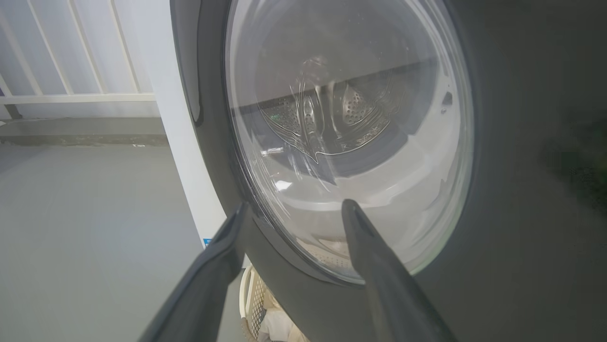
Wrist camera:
- measured distance the point at (73, 65) to the point at (134, 319) (metres): 1.159
- lens-to-point at (73, 65) distance (metres): 1.027
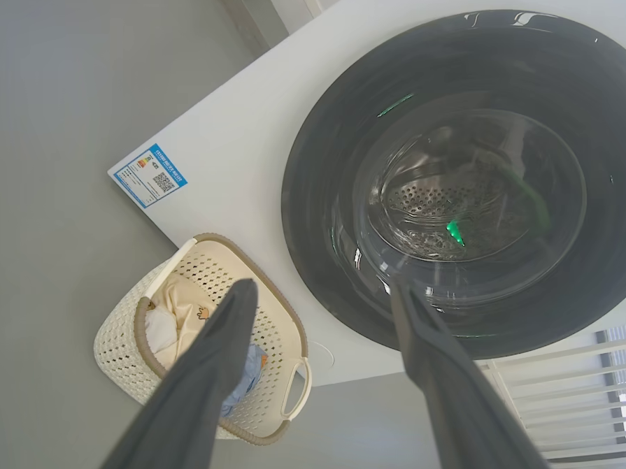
- measured distance the point at (429, 146) to the point at (143, 271) (metres): 0.468
- lens-to-point at (304, 331) distance (metres): 0.665
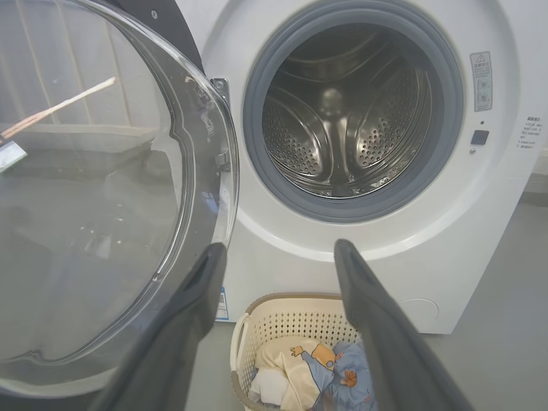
- measured distance the point at (418, 238) to the point at (373, 177) (metres): 0.137
- lens-to-point at (427, 119) distance (metres): 0.411
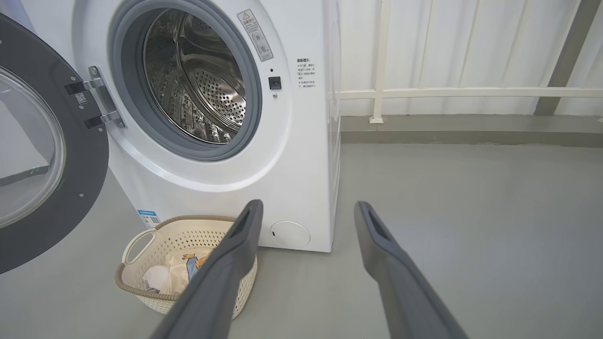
- measured distance the point at (91, 104) to the point at (77, 124) (metres): 0.050
- lens-to-point at (49, 85) distance (metres): 0.394
